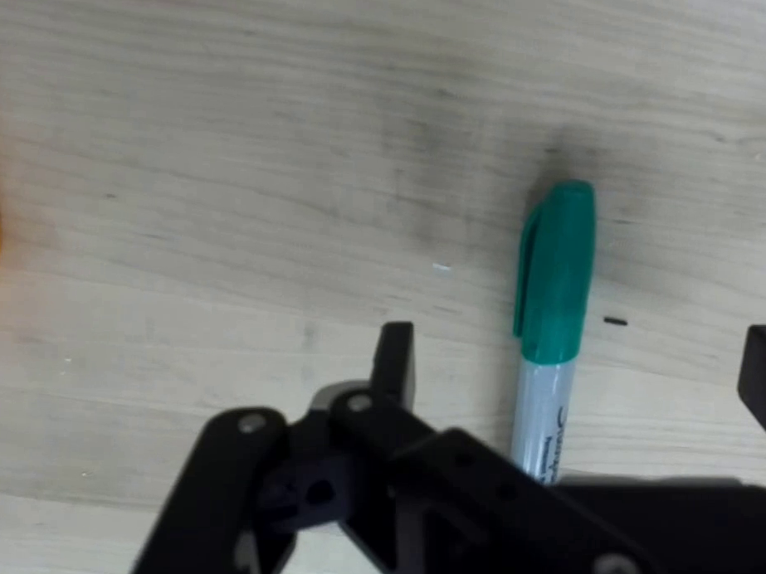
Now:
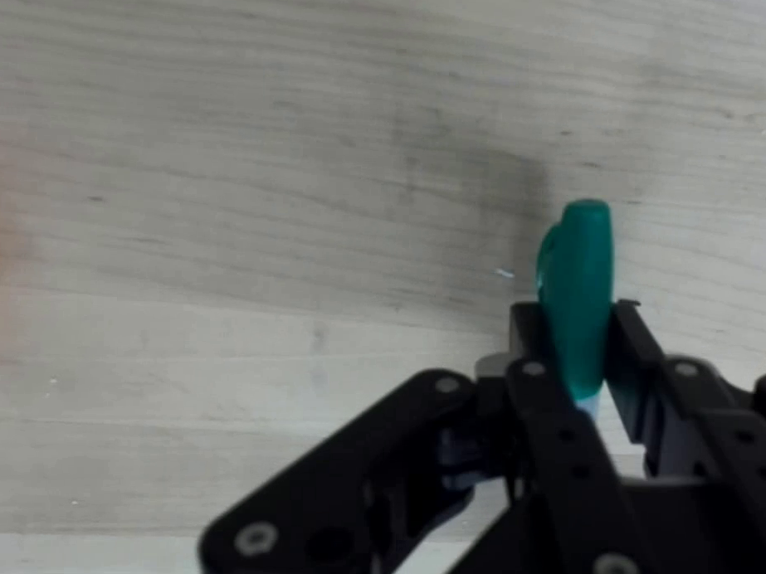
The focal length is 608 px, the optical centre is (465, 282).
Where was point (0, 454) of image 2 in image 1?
[21, 423]
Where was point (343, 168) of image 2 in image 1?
[335, 177]
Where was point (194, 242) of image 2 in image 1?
[196, 240]
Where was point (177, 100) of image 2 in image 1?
[183, 109]
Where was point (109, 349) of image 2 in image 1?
[118, 334]
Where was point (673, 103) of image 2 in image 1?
[662, 125]
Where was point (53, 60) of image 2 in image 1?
[76, 69]
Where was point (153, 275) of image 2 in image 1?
[158, 269]
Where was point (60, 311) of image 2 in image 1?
[76, 297]
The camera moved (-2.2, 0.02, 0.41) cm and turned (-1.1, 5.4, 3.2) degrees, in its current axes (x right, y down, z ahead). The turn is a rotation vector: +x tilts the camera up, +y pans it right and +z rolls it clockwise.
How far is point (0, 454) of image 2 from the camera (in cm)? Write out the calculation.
In image 1: (21, 423)
Lens distortion: small
Corrected for the turn = (21, 423) rotated by (1.1, -5.4, -3.2) degrees = (-62, 449)
Shift in x = -62 - 0 = -62 px
Pixels from centre = -62 - 465 = -527 px
Depth = (focal length · move right - pixels from centre · move ahead) / shift = (608 · (-2.2) - (-527) · 0.41) / (-62) = (-1337.6 - (-216.07)) / (-62) = -1121.53 / (-62) = 18.1 cm
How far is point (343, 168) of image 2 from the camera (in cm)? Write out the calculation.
In image 1: (335, 177)
Lens distortion: small
Corrected for the turn = (335, 177) rotated by (1.1, -5.4, -3.2) degrees = (267, 171)
Shift in x = 267 - 343 = -76 px
Pixels from centre = 267 - 465 = -198 px
Depth = (focal length · move right - pixels from centre · move ahead) / shift = (608 · (-2.2) - (-198) · 0.41) / (-76) = (-1337.6 - (-81.18)) / (-76) = -1256.42 / (-76) = 16.5 cm
